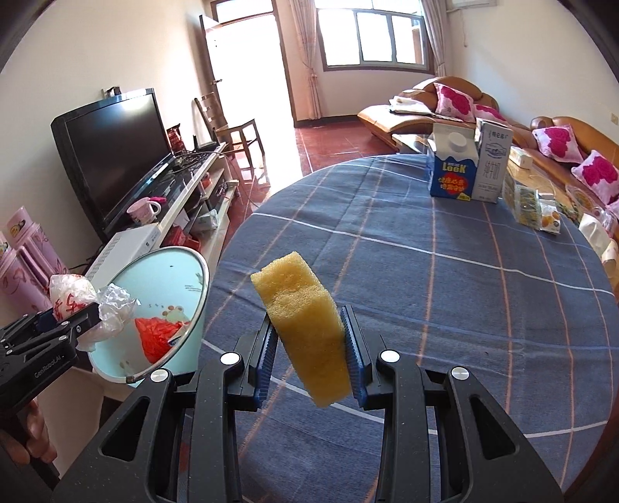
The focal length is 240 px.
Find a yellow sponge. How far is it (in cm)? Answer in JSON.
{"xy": [301, 321], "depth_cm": 9.8}
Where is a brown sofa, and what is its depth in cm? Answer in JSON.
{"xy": [429, 101], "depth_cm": 188.9}
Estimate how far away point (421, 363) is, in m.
0.16
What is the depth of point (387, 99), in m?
2.93
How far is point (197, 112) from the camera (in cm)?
185.6
